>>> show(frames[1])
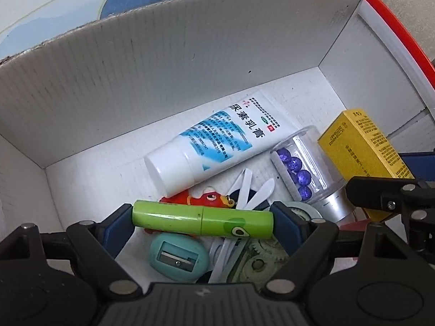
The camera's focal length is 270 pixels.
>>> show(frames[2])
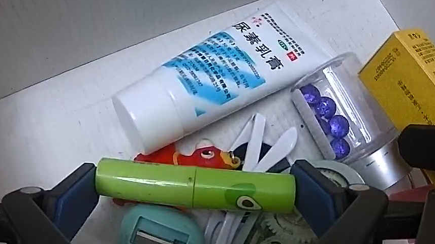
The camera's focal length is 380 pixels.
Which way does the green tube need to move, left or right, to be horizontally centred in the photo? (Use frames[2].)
right
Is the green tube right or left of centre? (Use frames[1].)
left
